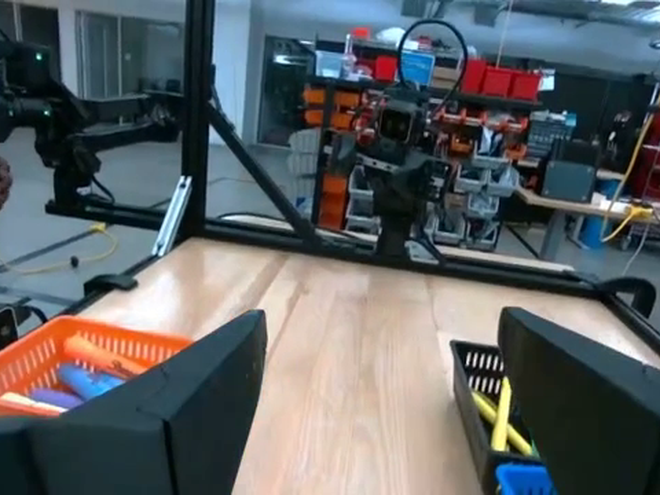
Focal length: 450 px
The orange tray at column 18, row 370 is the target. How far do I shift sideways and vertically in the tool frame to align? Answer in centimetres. 25.4 centimetres left / 14.8 centimetres down
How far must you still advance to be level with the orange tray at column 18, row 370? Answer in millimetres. About 185 millimetres
